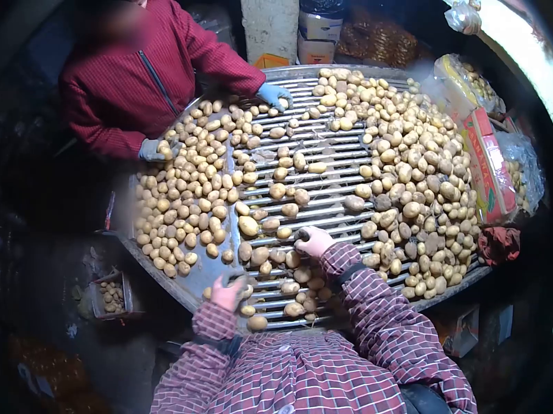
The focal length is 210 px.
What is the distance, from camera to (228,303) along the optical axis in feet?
1.331

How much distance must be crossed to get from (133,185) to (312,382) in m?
0.800

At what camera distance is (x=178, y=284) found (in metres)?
0.569

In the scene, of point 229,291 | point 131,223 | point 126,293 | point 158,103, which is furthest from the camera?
point 126,293

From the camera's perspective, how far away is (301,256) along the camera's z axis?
0.575 m

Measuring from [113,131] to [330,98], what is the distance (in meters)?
0.790

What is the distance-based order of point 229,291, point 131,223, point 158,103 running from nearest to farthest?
point 229,291
point 158,103
point 131,223

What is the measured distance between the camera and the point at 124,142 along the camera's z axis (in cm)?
54.5

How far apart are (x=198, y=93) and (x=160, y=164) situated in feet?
1.153

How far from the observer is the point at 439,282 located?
1.545 feet

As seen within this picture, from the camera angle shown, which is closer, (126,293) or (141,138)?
(141,138)

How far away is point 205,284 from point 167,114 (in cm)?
58.6

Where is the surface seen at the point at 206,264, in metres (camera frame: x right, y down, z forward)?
(-0.208, 0.173, 0.596)

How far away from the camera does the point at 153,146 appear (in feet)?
2.041

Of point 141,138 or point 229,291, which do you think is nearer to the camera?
point 229,291

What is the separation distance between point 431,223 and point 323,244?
363 mm

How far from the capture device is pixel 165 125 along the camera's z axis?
0.677m

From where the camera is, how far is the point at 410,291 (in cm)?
49.6

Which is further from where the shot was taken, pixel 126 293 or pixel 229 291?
pixel 126 293

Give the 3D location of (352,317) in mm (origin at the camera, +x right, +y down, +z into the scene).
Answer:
(153, 222, 364)

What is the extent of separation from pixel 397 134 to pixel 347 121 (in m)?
0.187

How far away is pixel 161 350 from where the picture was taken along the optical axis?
55.8 cm

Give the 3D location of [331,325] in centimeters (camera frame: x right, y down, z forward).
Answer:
(15.9, 33.7, 52.6)
